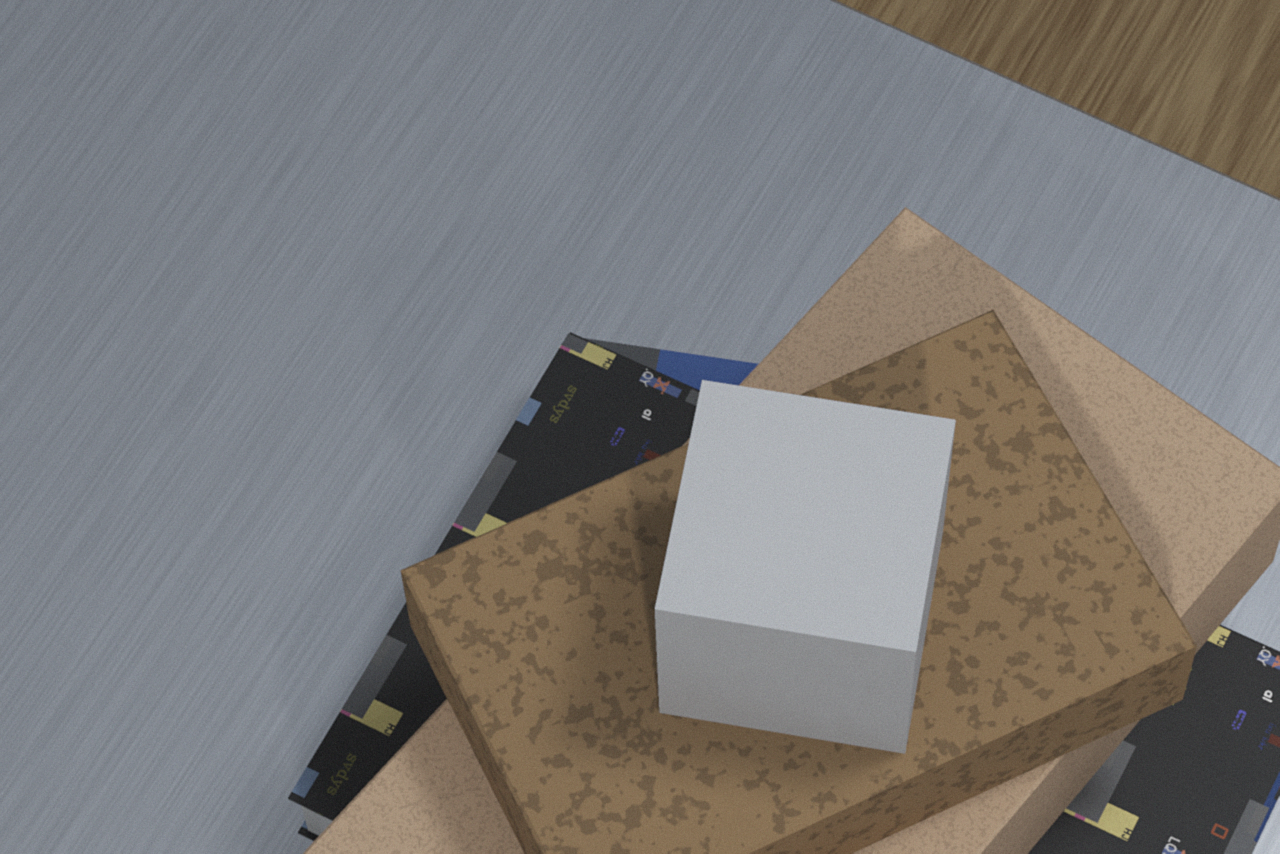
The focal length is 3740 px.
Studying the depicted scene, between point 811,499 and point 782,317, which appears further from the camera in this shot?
point 782,317

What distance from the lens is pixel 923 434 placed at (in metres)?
0.759

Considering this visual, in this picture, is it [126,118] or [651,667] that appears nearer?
[651,667]

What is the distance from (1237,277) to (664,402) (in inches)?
6.31

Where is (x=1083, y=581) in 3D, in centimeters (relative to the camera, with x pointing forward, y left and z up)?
(80.1, -9.5, -3.3)

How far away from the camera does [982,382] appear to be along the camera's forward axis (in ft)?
2.701

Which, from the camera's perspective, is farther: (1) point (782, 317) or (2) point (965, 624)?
(1) point (782, 317)

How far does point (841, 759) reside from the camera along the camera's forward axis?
30.83 inches

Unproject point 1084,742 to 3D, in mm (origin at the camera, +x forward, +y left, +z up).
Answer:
(814, -97, -69)

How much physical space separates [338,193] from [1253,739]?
0.282 m

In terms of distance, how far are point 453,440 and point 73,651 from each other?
0.109 m

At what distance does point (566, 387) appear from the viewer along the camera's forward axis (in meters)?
0.911

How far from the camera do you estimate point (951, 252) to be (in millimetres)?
874

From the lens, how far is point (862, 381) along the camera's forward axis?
82.4 centimetres

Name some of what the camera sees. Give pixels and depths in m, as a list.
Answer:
- box (993, 670): 0.792 m

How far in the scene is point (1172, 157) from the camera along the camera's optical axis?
978mm

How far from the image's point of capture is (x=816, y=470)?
0.756m

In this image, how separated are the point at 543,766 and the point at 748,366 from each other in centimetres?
18.3
